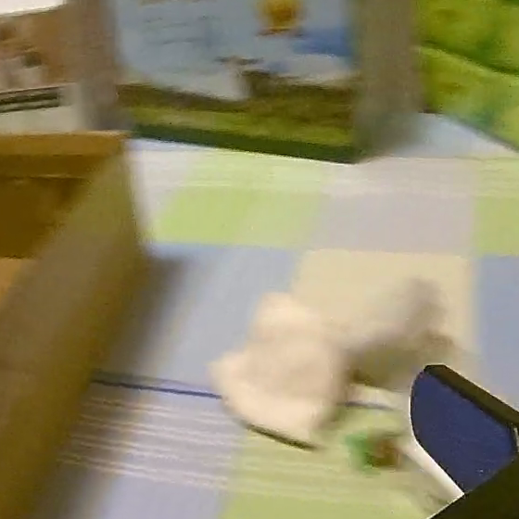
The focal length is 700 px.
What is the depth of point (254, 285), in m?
0.556
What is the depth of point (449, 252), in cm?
55.7
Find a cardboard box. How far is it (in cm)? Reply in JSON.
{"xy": [249, 47], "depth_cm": 68.6}
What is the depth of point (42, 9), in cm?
69.9
